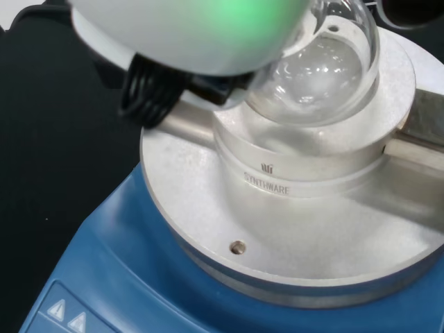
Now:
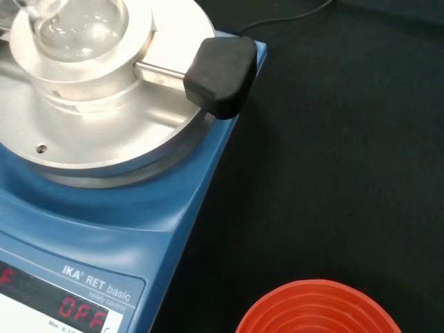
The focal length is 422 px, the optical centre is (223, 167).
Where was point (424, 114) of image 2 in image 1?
out of view
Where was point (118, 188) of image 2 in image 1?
[324, 307]
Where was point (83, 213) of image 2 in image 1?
out of view
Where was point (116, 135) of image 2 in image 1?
[347, 236]
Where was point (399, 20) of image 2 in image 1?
out of view
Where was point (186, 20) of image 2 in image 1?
[425, 73]
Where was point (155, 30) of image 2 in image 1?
[412, 86]
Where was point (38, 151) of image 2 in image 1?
[233, 251]
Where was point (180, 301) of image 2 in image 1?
out of view
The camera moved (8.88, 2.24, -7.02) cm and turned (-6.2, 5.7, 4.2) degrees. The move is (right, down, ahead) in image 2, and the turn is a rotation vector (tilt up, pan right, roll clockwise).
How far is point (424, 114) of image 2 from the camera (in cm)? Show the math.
In image 1: out of view, so can't triangulate
Depth: about 32.7 cm
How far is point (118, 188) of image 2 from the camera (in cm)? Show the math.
In image 1: (324, 307)
Lens distortion: small
Corrected for the turn = (324, 307) rotated by (6.2, -5.7, -4.2) degrees = (286, 250)
Parallax in x = 286 - 118 = 168 px
Pixels from centre = 286 - 223 = 63 px
Depth = (focal length * move right - pixels from centre * move ahead) / parallax = (422 * 8.88 - 63 * (-7.02)) / 168 = (3747.36 - (-442.26)) / 168 = 4189.62 / 168 = 24.9 cm
